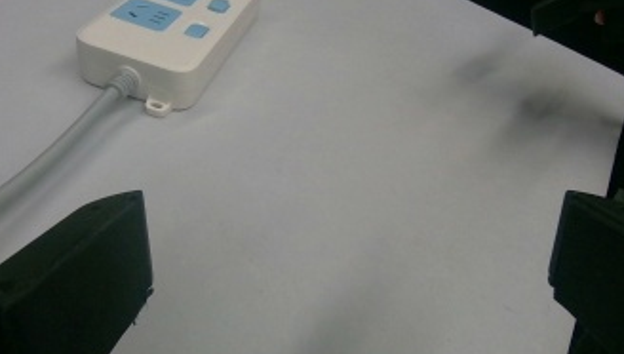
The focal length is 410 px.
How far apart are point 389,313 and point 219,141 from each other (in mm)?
133

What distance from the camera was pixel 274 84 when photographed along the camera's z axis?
11.67 inches

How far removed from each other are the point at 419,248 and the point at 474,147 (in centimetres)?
12.0

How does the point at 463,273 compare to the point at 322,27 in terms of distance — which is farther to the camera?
the point at 322,27

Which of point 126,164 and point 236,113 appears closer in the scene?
point 126,164

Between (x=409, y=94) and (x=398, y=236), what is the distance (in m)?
0.153

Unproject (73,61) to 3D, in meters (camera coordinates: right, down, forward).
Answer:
(-0.150, -0.072, 0.258)

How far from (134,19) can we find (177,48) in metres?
0.038

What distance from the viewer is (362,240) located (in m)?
0.218

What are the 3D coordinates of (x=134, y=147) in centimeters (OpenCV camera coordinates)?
(-9.6, -1.6, 22.2)

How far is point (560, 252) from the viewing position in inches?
3.24

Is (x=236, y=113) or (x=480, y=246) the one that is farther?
(x=236, y=113)

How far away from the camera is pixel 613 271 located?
0.071 meters

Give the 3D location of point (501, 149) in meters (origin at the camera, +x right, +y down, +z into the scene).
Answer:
(0.144, -0.021, 0.314)

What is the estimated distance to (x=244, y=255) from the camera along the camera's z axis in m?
0.193

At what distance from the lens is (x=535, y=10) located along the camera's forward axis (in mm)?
320

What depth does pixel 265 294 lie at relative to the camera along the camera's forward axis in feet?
0.599

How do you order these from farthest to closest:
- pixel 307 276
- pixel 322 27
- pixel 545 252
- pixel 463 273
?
1. pixel 322 27
2. pixel 545 252
3. pixel 463 273
4. pixel 307 276

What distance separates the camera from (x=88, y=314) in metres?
0.067

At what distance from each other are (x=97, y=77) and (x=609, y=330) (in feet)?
0.848

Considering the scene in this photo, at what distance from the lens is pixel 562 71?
0.454 meters

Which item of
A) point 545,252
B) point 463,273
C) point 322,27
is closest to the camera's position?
point 463,273

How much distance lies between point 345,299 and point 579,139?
0.946 ft
